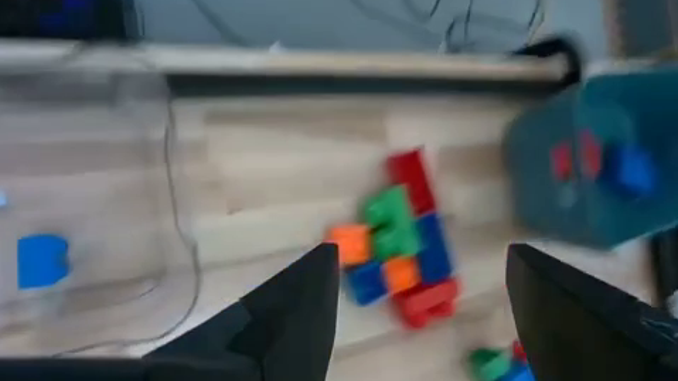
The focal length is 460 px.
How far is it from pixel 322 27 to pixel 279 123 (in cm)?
103.9

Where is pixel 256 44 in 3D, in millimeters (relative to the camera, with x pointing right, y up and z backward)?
(-223, 403, -1284)

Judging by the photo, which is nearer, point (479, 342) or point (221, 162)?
point (221, 162)

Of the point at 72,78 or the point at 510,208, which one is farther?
the point at 510,208

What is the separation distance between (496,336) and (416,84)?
0.286 m

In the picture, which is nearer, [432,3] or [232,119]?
[232,119]

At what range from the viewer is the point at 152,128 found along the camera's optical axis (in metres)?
0.375

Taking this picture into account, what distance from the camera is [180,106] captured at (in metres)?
0.384

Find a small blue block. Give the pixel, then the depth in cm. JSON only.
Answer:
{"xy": [43, 262], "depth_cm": 30.9}

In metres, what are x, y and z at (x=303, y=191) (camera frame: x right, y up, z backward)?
(-0.031, -0.001, -0.419)

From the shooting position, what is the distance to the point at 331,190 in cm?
43.0

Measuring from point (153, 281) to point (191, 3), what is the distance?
105.3cm

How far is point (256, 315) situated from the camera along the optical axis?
7.2 centimetres

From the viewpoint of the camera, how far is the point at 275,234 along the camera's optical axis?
40.7 cm

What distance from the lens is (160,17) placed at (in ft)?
3.923

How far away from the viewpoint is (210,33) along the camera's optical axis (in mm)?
1240

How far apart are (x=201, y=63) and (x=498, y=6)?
1.563 m

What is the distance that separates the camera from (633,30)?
1.957 meters
